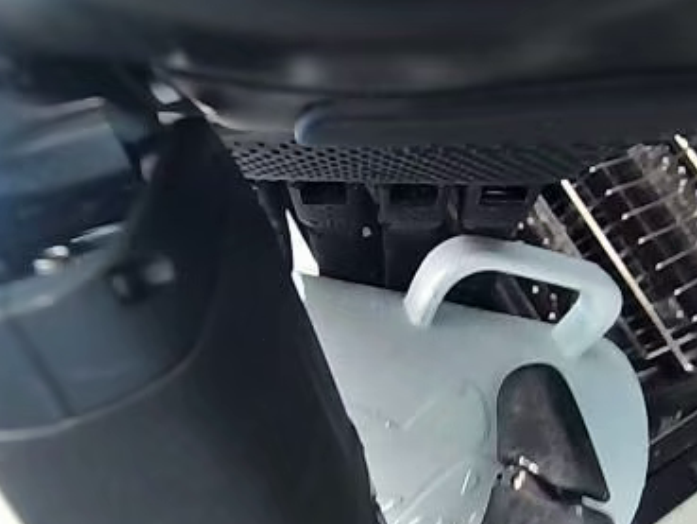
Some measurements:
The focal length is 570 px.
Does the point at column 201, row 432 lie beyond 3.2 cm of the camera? Yes
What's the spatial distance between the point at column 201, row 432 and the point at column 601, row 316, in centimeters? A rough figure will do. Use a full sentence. Measured in 3D, the distance from the point at column 201, row 432 to the point at column 601, row 316 is 11 cm.
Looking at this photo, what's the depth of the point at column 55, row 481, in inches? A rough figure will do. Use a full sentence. In camera coordinates, the point at column 55, row 481 has a depth of 2 in.
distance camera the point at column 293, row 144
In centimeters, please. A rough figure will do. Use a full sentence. The distance between the lens and the point at column 293, row 144 is 7 cm.
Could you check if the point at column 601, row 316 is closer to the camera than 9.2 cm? No
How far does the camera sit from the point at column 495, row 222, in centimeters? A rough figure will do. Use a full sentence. The z-distance from the camera to the point at column 495, row 222 is 12 cm.
